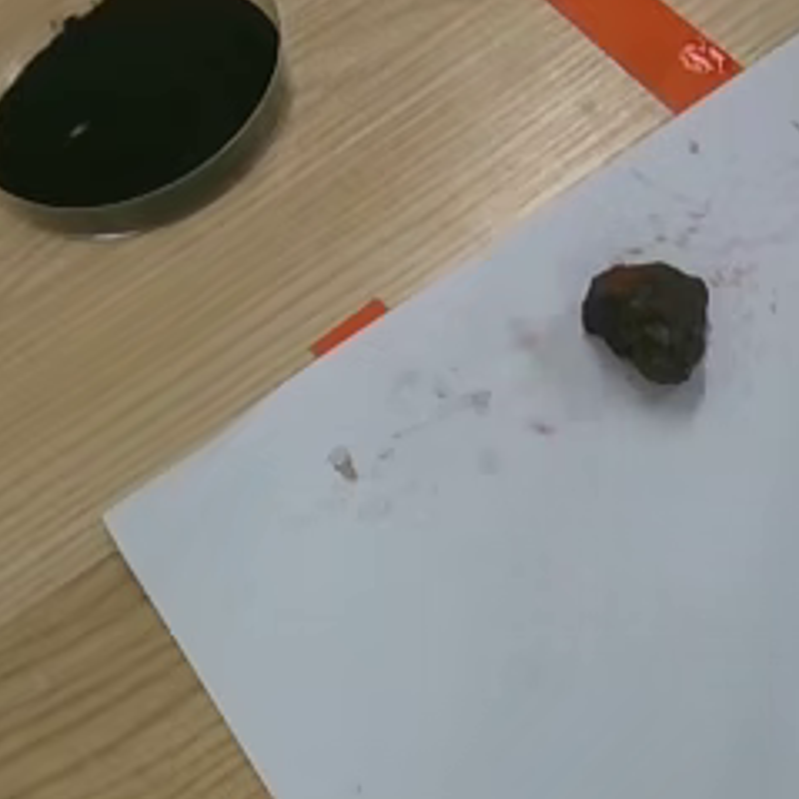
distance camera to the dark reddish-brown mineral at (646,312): 26.8 cm
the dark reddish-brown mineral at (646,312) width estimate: 2.6 cm
